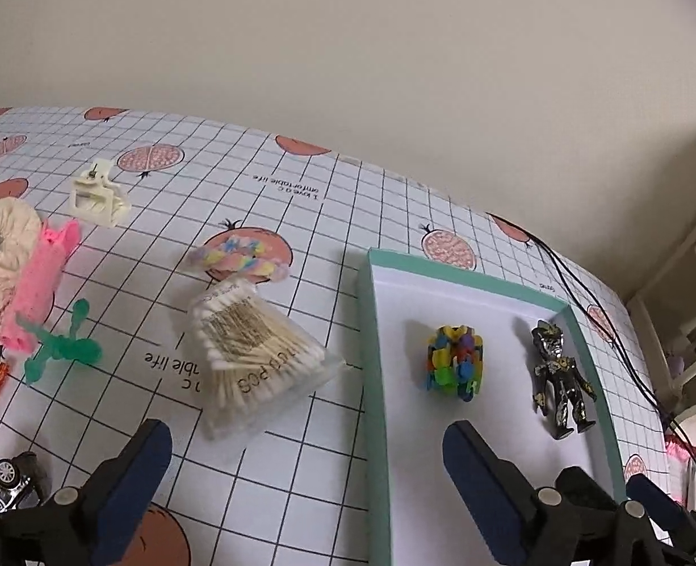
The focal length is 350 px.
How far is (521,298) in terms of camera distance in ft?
1.000

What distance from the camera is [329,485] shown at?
16.4cm

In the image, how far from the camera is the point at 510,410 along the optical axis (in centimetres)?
23.3

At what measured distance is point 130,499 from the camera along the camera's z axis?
62mm

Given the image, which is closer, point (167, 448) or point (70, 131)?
point (167, 448)

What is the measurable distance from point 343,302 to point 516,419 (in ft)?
0.528

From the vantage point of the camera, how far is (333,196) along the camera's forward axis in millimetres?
344

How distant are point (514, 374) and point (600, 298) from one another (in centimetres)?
30.4

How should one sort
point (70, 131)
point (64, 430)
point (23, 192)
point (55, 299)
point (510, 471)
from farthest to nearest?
1. point (70, 131)
2. point (23, 192)
3. point (55, 299)
4. point (64, 430)
5. point (510, 471)

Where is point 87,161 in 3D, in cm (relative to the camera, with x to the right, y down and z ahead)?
(-27.3, -14.4, 28.4)

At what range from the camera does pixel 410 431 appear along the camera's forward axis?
0.198m

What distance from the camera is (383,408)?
0.171 m

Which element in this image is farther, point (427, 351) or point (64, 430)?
point (427, 351)

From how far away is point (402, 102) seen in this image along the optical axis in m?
0.402

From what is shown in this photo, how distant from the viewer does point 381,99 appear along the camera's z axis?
0.402 meters

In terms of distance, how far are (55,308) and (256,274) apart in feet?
0.473

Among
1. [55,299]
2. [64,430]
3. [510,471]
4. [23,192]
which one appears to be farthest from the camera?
[23,192]

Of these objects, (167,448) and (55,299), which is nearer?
(167,448)

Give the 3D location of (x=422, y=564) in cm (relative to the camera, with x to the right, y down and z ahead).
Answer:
(4.7, 15.2, 14.3)

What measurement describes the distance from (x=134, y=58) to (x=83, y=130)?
0.140 meters

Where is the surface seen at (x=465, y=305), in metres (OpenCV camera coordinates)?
(0.103, 0.017, 0.292)

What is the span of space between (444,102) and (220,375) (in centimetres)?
41.3

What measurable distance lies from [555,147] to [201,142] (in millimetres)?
459
